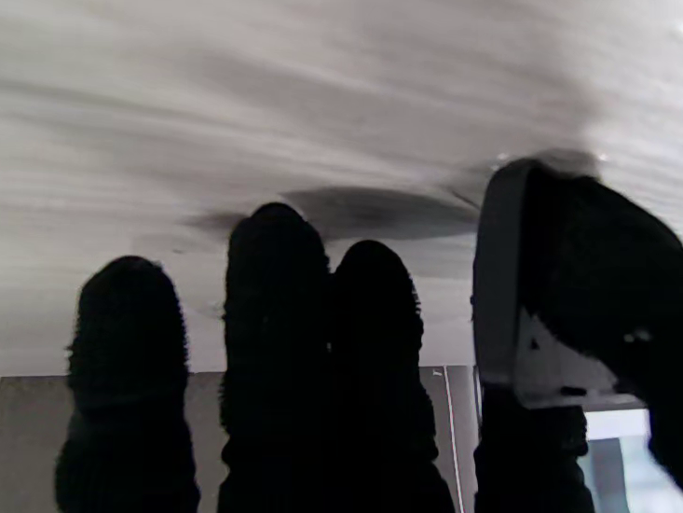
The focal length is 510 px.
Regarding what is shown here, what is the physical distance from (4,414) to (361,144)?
340 mm

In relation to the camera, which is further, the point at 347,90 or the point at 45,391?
the point at 45,391

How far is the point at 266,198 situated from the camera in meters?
0.091

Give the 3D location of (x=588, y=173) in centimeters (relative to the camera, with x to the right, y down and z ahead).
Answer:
(4.2, -1.4, 8.3)

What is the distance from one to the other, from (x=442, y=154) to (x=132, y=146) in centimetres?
4.4

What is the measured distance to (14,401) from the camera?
1.074 feet

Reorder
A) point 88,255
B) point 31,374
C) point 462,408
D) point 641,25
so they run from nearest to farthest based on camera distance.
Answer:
point 641,25 → point 88,255 → point 31,374 → point 462,408

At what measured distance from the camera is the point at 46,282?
135 millimetres

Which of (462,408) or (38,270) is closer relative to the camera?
(38,270)

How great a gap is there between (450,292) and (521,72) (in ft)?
0.366

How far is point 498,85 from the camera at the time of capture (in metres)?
0.061

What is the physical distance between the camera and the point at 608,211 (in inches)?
2.88

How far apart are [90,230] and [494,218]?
0.076 m

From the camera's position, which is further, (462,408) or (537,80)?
(462,408)

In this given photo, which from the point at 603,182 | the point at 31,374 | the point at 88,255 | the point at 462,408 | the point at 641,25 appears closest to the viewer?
the point at 641,25

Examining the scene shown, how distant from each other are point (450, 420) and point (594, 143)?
391mm

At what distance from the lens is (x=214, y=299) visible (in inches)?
6.37

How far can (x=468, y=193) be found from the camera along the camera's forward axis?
3.58 inches

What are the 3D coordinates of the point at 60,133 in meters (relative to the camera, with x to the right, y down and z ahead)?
(-0.036, -0.016, 0.071)

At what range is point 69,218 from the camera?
97 millimetres

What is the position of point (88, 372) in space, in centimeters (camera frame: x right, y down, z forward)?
(-4.2, 2.0, 9.1)

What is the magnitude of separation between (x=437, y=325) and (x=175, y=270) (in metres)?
0.133

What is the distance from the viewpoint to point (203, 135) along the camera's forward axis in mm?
71
